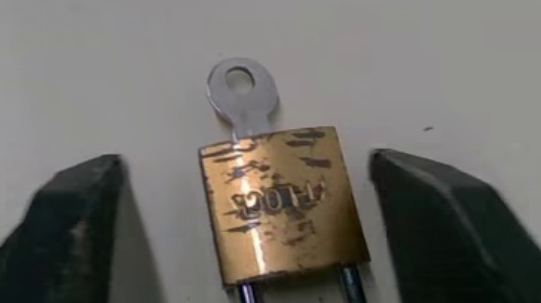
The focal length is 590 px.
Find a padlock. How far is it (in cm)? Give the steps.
Position in the image: (283, 214)
Opposite edges: (216, 240), (356, 212)
Size in the image = sqrt((356 - 216)**2 + (240 - 212)**2) = 143 px
Physical size ~ 2.3 cm
Depth = focal length * physical size / size in the image = 590 * 2.3 / 143 = 9.5 cm
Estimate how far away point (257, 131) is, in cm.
10.7
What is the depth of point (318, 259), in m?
0.090
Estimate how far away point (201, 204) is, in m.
0.104
